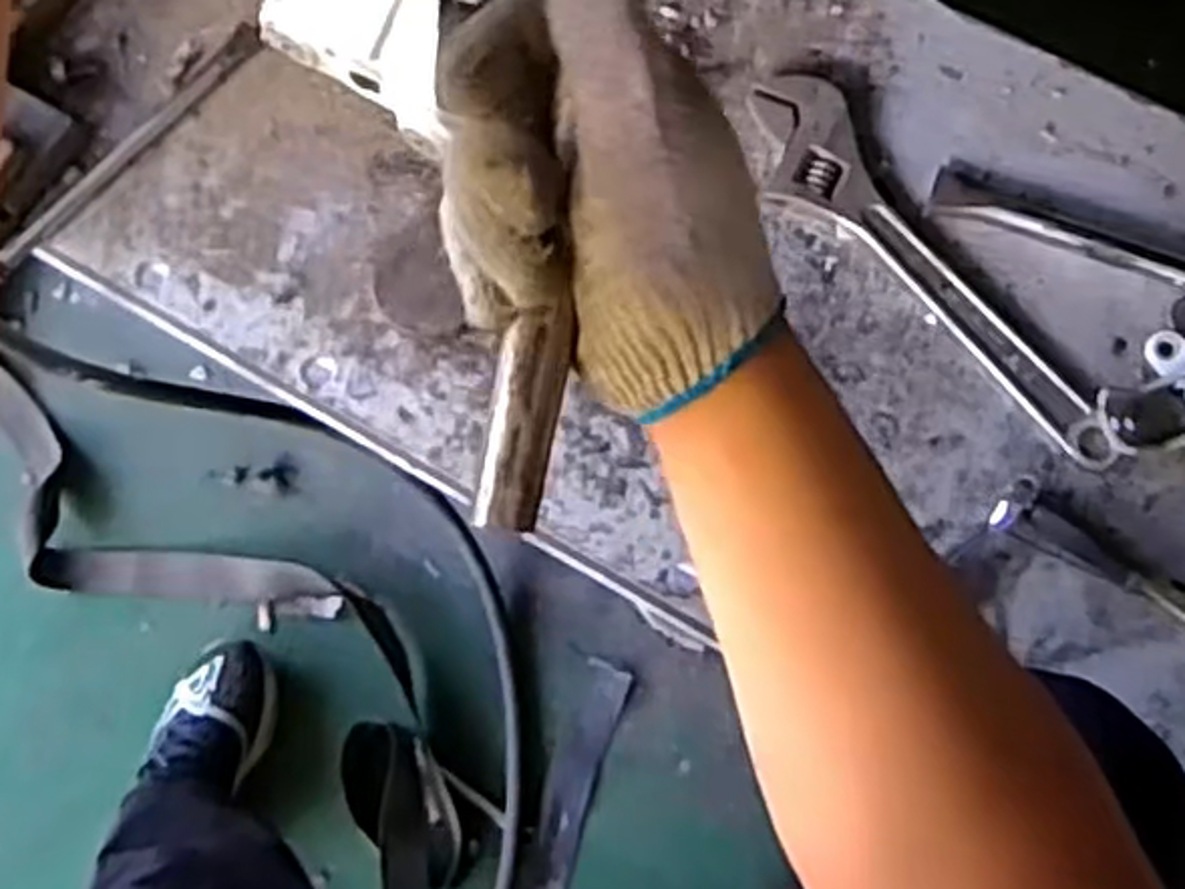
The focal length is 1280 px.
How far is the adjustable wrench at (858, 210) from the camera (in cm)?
89.6
